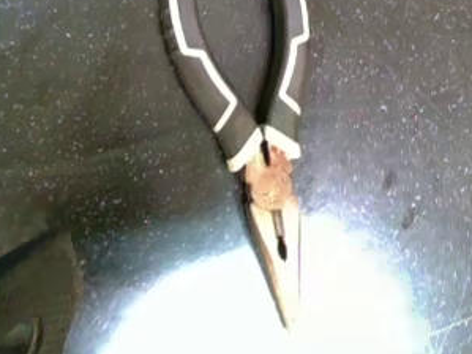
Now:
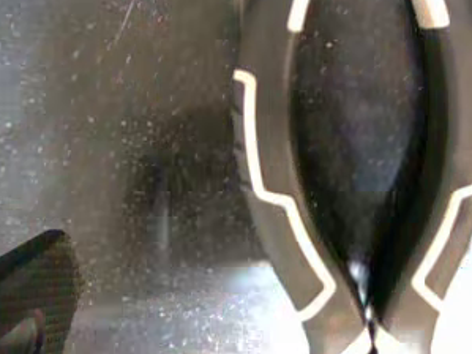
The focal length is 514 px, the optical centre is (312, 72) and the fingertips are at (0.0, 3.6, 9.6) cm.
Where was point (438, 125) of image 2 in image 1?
[278, 12]
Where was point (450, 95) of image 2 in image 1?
out of view
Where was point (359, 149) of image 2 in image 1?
[237, 38]
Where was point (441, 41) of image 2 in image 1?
out of view
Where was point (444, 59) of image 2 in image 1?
out of view
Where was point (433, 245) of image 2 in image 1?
[286, 71]
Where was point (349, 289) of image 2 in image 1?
[244, 107]
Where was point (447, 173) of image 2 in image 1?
[287, 33]
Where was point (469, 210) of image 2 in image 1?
[303, 51]
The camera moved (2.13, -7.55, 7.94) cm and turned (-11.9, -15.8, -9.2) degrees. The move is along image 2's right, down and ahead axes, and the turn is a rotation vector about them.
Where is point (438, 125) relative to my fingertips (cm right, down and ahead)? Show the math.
In image 1: (278, 12)
Lens distortion: small
Without the rotation = (278, 12) rotated by (11.9, 15.8, 9.2) degrees = (443, -97)
Shift in y = -97 − 125 = -222 px
Pixels from centre = -97 − 72 = -169 px
Depth = (focal length × move down − pixels from centre × move ahead) / shift = (514 × (-7.55) − (-169) × 7.94) / (-222) = (-3880.7 − (-1341.86)) / (-222) = -2538.84 / (-222) = 11.4 cm
Right of the camera = (x − centre x) × depth / focal length = (438 − 312) × 11.4 / 514 = 2.8 cm
Down from the camera = (y − centre y) × depth / focal length = (125 − 72) × 11.4 / 514 = 1.2 cm
From the fingertips = (right, down, depth) − fingertips = (2.8, 1.2, 11.4) − (0.0, 3.6, 9.6) = (2.8, -2.4, 1.8) cm
If I closed now, would that point be between the fingertips? no
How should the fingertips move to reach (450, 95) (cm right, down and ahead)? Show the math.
In image 1: out of view, so can't triangulate
Depth by eye ≈ 11.0 cm
Right of the camera = (x − centre x) × depth / focal length = (450 − 312) × 11.0 / 514 = 3.0 cm
Down from the camera = (y − centre y) × depth / focal length = (95 − 72) × 11.0 / 514 = 0.5 cm
From the fingertips = (right, down, depth) − fingertips = (3.0, 0.5, 11.0) − (0.0, 3.6, 9.6) = (3.0, -3.1, 1.4) cm
If I closed now, would that point be between the fingertips? no
